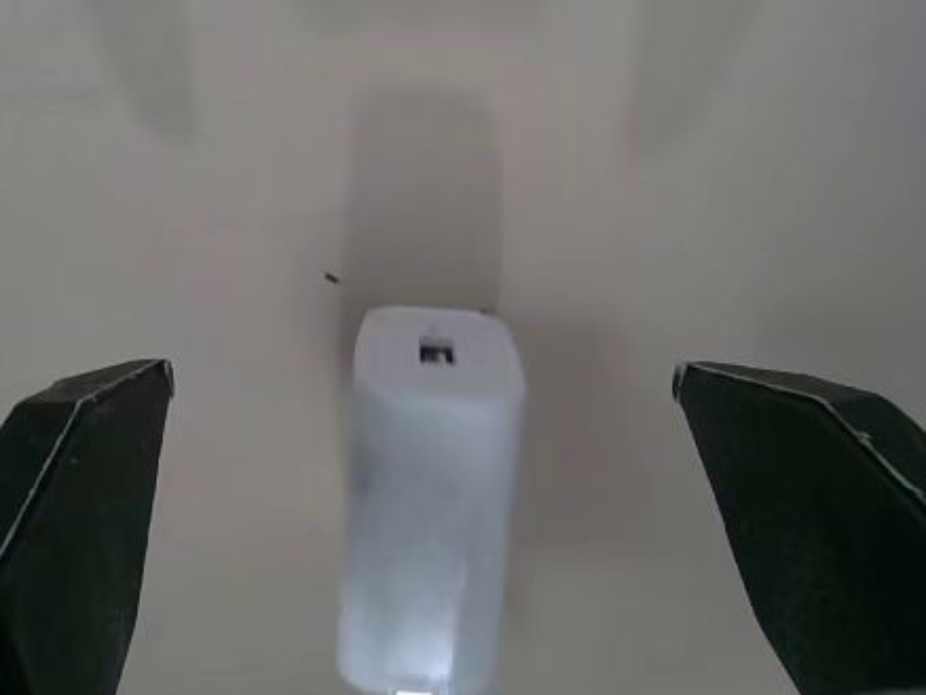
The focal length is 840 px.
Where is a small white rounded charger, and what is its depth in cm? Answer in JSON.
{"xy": [432, 503], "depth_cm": 11.2}
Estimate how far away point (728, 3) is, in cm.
12.4
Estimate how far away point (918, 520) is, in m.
0.065
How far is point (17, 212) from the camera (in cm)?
13.9
